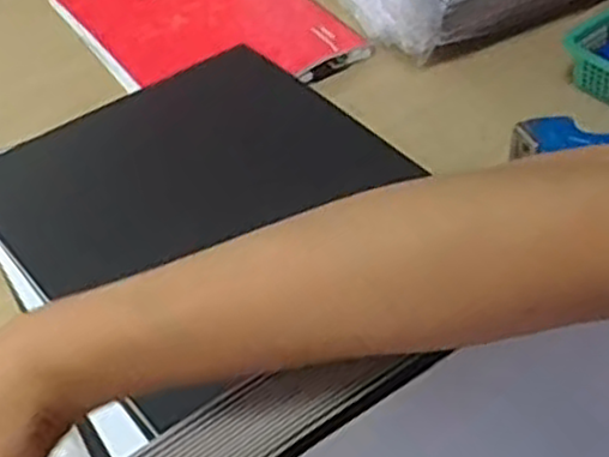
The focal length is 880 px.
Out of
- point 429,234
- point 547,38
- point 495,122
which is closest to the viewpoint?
point 429,234

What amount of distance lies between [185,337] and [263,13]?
68.0 centimetres

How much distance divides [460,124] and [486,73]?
8.3 cm

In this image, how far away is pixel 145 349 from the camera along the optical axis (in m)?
0.29

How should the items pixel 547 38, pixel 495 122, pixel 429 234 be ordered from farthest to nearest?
pixel 547 38 → pixel 495 122 → pixel 429 234

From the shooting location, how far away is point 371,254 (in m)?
0.29

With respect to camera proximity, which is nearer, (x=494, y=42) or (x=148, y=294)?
(x=148, y=294)

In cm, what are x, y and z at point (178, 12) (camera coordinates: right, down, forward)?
(-12.8, -22.0, 89.1)

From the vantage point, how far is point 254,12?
36.24 inches

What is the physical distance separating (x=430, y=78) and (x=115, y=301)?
60.6 cm

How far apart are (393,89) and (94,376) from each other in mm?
583

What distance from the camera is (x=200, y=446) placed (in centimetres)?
31.8

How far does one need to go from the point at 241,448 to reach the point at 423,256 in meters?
0.10

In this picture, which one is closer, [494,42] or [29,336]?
[29,336]

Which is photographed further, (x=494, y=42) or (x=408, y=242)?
(x=494, y=42)

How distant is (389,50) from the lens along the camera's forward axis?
85.5 cm

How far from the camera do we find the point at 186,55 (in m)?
0.84

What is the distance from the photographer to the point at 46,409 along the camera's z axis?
297 millimetres

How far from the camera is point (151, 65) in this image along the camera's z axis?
0.84 m

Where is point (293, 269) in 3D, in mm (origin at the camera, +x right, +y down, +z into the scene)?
(-4, 13, 295)

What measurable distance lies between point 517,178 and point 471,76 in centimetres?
57.8

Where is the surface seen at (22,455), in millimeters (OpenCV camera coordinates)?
(-90, 72, 295)

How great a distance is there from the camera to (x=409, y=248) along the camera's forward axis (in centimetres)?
29.3
